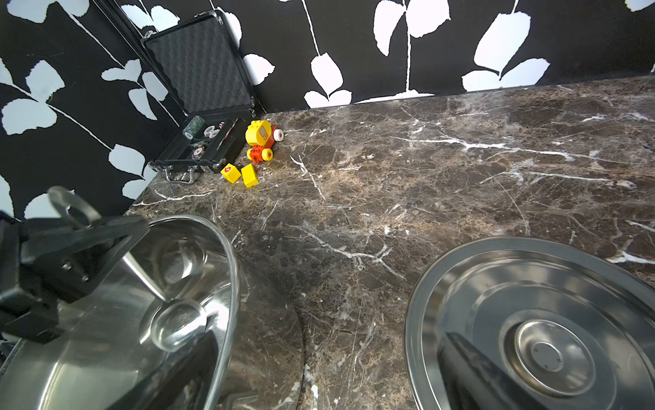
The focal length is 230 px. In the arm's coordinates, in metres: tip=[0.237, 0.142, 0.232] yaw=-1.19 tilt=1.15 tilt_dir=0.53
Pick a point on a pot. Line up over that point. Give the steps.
Pot: at (232, 277)
Where the gripper would land: (385, 382)
Offset right in the image: about -0.092 m
Offset up in the image: about 0.054 m
Image right, in the arm's axes = (cos(yaw), sin(yaw)) = (cos(-1.19), sin(-1.19)) = (0.372, -0.928)
Image up, in the arm's axes = (-sin(yaw), cos(yaw)) = (0.928, 0.372)
Move = offset right * image right + offset up * image up = -0.092 * (0.372, -0.928) + 0.054 * (0.928, 0.372) = (0.016, 0.105) m
Target = tip + move = (0.237, 0.142) + (0.016, 0.105) = (0.253, 0.247) m
Length of the move = sqrt(0.016^2 + 0.105^2) = 0.106 m
Lined up to begin with (within 0.02 m)? 0.106 >= 0.02, so no
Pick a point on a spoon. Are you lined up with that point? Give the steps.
Spoon: at (147, 281)
Where the gripper would land: (385, 382)
Offset right in the image: about -0.262 m
Offset up in the image: about 0.089 m
Image right, in the arm's axes = (cos(yaw), sin(yaw)) = (cos(-1.19), sin(-1.19)) = (0.372, -0.928)
Image up, in the arm's axes = (-sin(yaw), cos(yaw)) = (0.928, 0.372)
Move = offset right * image right + offset up * image up = -0.262 * (0.372, -0.928) + 0.089 * (0.928, 0.372) = (-0.015, 0.276) m
Target = tip + move = (0.237, 0.142) + (-0.015, 0.276) = (0.222, 0.418) m
Length of the move = sqrt((-0.015)^2 + 0.276^2) = 0.276 m
Lined up (within 0.02 m)? 0.276 >= 0.02, so no
